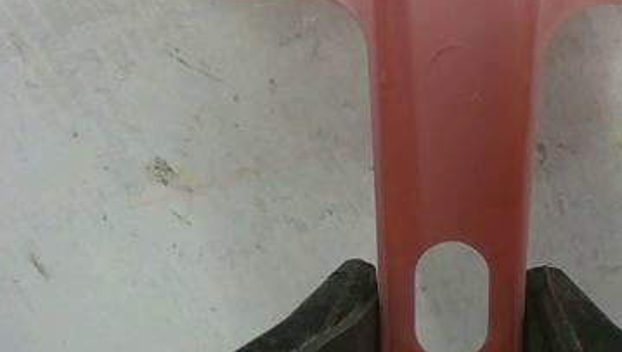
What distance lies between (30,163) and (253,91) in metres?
0.055

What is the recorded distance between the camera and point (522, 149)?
11.4cm

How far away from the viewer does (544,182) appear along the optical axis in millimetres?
161

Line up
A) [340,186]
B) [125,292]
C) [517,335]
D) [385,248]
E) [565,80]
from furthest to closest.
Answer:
[125,292] > [340,186] > [565,80] > [385,248] > [517,335]

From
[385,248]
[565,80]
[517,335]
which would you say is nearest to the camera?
[517,335]

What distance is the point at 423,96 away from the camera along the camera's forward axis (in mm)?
114

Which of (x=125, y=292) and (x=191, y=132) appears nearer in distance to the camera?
(x=191, y=132)

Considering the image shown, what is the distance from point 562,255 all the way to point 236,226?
76 mm

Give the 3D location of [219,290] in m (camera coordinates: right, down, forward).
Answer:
(-0.021, 0.028, 0.189)

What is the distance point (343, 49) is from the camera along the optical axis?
156 mm

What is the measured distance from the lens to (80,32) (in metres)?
0.165

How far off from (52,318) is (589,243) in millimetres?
133

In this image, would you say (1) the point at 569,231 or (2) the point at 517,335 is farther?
(1) the point at 569,231

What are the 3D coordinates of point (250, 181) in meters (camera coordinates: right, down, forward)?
(-0.013, 0.001, 0.174)

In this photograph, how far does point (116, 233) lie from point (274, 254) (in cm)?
3.6

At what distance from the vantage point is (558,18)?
10.8 cm

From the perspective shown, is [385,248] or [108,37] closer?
[385,248]

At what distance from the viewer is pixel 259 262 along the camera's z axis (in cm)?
18.4

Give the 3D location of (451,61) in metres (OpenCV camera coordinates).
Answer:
(0.021, -0.017, 0.112)

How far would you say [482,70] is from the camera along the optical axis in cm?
11.1

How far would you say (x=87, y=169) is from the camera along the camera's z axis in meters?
0.180

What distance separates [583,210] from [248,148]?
0.248 feet

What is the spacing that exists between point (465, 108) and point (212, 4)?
65 mm
